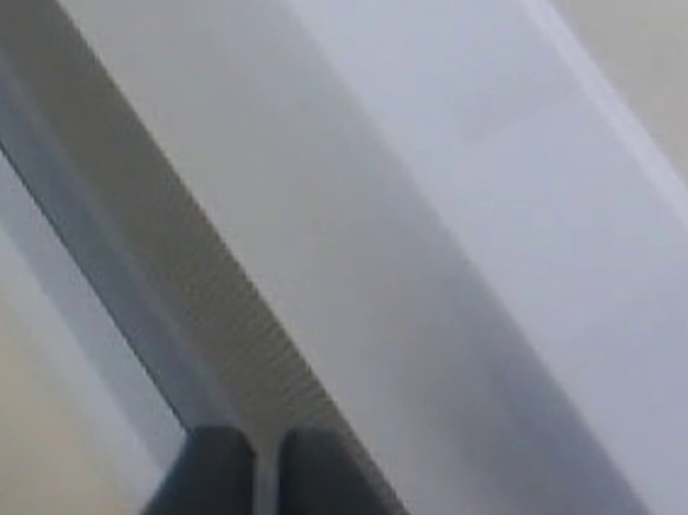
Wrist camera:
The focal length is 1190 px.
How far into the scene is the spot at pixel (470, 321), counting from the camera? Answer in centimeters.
~12.9 centimeters
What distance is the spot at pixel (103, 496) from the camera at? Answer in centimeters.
~35.5 centimeters
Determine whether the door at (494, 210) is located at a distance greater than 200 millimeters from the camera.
No
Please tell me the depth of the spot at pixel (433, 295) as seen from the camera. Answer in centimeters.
~13.2 centimeters
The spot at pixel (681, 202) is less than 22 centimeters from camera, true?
Yes
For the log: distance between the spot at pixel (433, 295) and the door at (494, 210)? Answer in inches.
~0.5 inches
